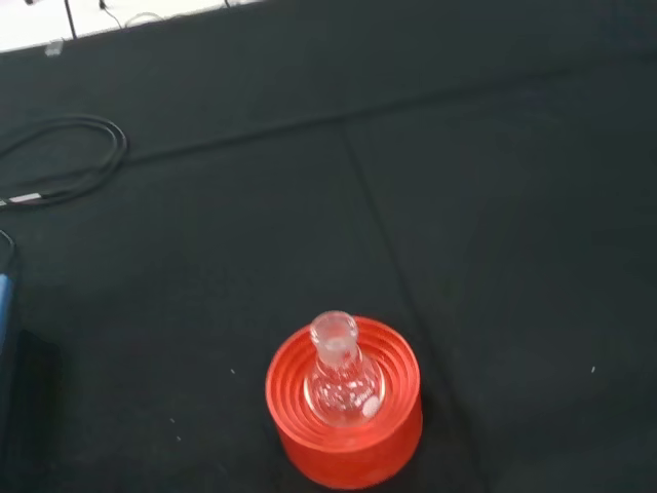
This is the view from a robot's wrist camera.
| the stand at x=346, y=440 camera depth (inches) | 14.1 |
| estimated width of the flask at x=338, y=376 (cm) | 4.2 |
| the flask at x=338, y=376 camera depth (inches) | 14.3 |
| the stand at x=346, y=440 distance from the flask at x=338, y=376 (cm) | 3.6 |
